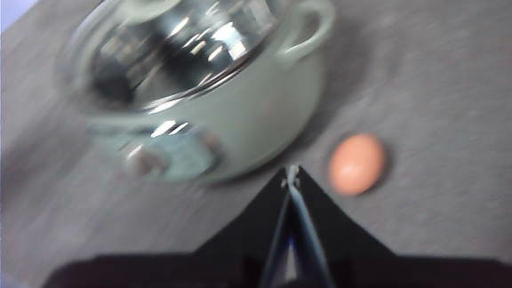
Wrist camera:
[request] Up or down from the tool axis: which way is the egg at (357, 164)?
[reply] down
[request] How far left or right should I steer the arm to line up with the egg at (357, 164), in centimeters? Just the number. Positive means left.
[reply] -5.8
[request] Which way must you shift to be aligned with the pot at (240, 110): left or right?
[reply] left
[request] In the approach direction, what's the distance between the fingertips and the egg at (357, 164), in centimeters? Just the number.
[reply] 19.1
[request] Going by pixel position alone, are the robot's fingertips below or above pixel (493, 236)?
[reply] Above
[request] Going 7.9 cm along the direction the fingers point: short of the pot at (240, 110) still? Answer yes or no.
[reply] Yes
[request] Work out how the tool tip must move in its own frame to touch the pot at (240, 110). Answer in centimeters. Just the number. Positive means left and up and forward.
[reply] (4.2, -5.6, 19.1)
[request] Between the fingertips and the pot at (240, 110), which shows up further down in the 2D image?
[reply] The fingertips
